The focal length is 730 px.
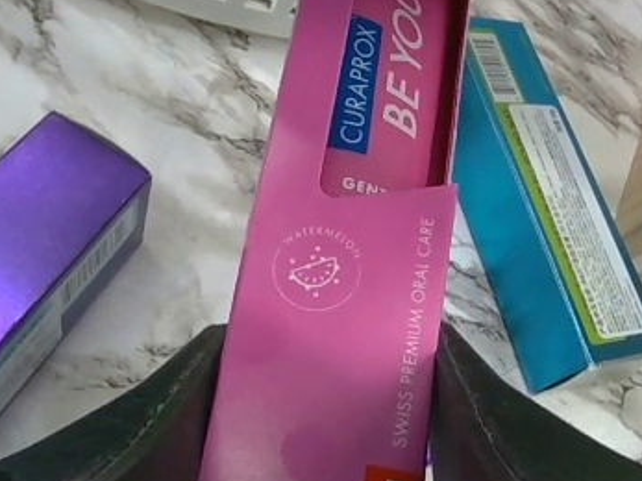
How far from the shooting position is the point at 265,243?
0.129 metres

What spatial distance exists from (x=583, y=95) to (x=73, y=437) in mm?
411

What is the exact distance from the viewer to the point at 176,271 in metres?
0.291

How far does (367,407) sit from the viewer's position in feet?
0.394

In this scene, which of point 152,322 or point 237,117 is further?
point 237,117

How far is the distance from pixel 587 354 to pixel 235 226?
155mm

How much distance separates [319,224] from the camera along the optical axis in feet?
0.426

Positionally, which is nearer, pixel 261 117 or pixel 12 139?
pixel 12 139

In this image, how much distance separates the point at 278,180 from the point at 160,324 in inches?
6.36

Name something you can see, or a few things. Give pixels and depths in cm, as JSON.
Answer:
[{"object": "pink toothpaste carton", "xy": [361, 95], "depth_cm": 14.2}]

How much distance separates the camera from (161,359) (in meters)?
0.273

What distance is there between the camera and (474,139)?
0.348 metres

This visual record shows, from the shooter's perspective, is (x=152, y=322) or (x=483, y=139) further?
(x=483, y=139)

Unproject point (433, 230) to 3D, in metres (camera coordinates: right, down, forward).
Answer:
(0.020, -0.002, 0.130)

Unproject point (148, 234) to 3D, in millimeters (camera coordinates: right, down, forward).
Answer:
(-69, -3, 295)

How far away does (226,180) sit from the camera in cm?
31.9

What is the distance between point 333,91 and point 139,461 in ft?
0.266

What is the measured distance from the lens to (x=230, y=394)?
0.121 m
